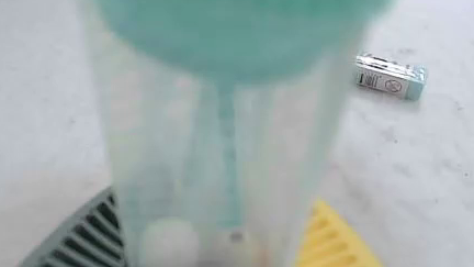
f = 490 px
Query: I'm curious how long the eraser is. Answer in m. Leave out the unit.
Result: 0.042
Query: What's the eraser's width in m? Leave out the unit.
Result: 0.020
